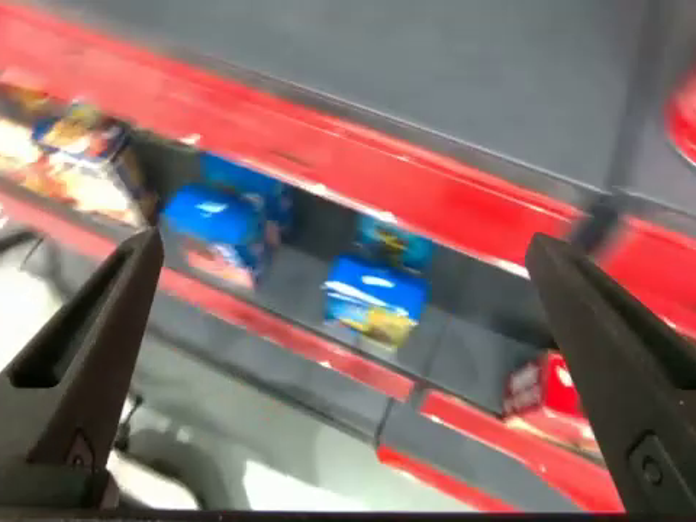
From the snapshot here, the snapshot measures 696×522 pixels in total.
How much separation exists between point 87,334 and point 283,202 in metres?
0.475

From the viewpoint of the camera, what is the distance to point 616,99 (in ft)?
0.725

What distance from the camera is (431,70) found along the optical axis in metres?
0.227

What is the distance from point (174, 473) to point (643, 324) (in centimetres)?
99.6

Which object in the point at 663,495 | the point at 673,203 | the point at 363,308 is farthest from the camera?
the point at 363,308

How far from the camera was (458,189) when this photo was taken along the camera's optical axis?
0.694 feet

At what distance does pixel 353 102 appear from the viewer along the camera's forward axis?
8.56 inches

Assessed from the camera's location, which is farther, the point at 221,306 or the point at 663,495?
the point at 221,306

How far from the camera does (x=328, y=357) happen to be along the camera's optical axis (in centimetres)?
58.6

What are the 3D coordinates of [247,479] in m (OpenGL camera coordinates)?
(-0.196, -0.424, -0.906)

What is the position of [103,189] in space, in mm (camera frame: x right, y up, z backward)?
(-285, 84, -531)

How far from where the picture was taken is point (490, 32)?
0.781ft

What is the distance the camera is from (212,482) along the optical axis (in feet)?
2.969

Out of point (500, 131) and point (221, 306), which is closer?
point (500, 131)

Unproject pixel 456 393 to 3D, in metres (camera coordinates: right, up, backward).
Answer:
(0.122, -0.152, -0.550)

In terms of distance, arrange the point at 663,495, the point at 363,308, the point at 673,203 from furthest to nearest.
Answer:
1. the point at 363,308
2. the point at 673,203
3. the point at 663,495

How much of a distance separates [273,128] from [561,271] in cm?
15.8

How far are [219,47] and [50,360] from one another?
194mm

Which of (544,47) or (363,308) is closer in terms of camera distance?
(544,47)

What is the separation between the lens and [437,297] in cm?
59.5

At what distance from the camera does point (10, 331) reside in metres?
0.967

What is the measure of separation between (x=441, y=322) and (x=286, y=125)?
16.08 inches

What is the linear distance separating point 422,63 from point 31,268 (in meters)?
1.093
